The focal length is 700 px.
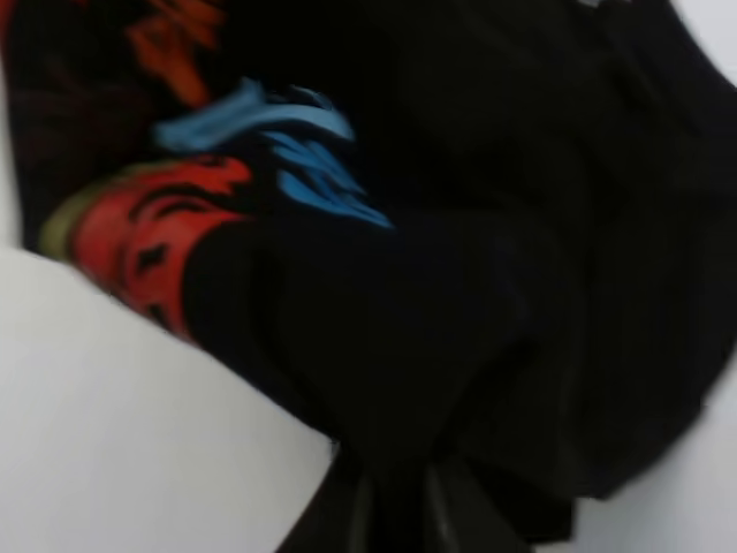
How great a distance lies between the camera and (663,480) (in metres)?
0.31

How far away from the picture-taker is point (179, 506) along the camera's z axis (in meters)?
0.32

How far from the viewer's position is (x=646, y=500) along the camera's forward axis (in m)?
0.31

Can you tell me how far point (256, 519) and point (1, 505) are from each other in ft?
0.38

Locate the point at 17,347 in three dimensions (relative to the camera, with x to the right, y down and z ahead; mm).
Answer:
(-156, 30, 313)

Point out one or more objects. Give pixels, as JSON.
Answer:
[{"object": "black fabric", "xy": [518, 289]}]

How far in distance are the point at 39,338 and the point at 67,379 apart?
2.2cm

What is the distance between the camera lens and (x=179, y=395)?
0.31 m

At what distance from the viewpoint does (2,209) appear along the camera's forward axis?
0.31 m

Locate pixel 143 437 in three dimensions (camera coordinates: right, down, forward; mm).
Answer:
(-101, 70, 315)

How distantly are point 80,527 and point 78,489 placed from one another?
0.02 metres

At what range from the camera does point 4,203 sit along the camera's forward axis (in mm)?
310

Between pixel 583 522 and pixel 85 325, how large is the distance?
0.775 ft

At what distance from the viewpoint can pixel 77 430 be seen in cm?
31.6

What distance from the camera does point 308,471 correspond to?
12.37 inches
